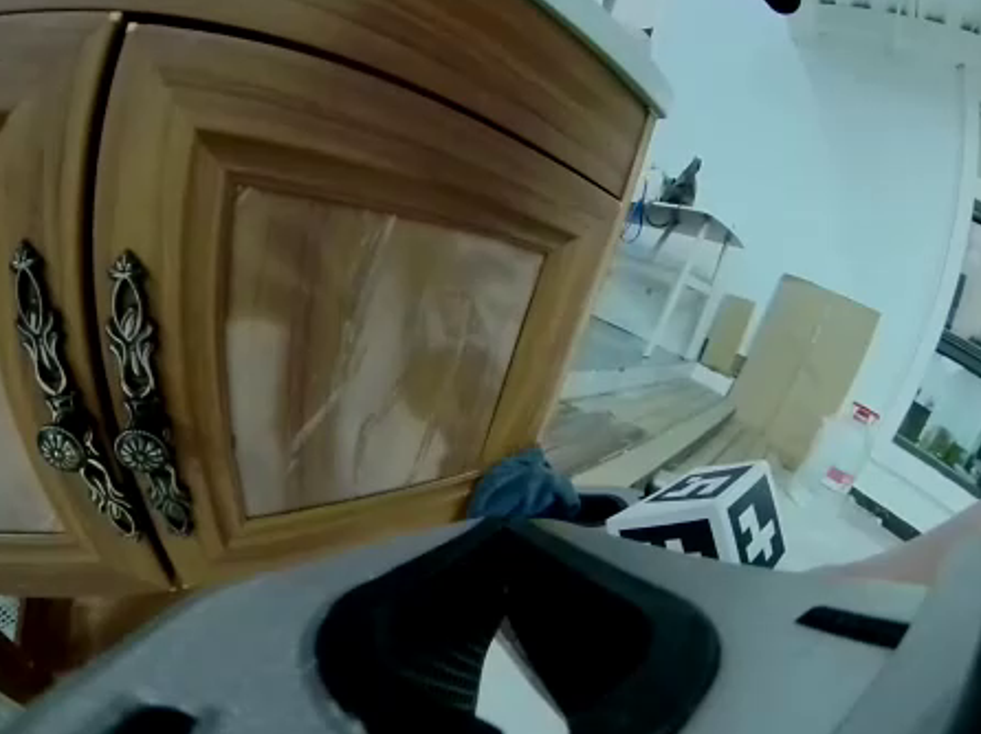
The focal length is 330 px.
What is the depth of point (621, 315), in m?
2.290
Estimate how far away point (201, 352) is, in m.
0.111
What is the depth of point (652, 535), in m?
0.148
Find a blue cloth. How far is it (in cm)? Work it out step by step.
Pixel: (517, 486)
Endpoints: (481, 482), (571, 484)
Apparent span = √((571 - 481)² + (484 - 482)²) = 90 px
Actual span ≈ 7.3 cm
Distance from the camera = focal length × actual span / apparent span = 330 × 7.3 / 90 = 26.8 cm
